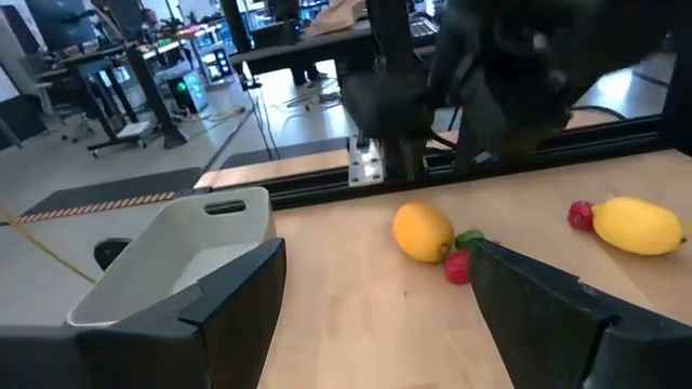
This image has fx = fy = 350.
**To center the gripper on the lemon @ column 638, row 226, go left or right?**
Right.

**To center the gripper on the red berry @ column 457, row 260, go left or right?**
Right.

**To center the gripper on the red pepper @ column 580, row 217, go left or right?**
Right.

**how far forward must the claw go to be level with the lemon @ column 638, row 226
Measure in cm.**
~18.9 cm.

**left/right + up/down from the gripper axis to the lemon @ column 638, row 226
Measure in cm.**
25.0 cm to the right and 7.5 cm down.

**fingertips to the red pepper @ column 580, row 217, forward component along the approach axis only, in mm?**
~242 mm.

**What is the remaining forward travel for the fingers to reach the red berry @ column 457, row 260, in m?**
~0.206 m.

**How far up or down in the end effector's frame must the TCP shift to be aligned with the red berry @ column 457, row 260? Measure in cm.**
11.9 cm down.

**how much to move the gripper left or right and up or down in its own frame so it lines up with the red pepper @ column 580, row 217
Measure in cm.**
23.3 cm to the right and 8.9 cm down.

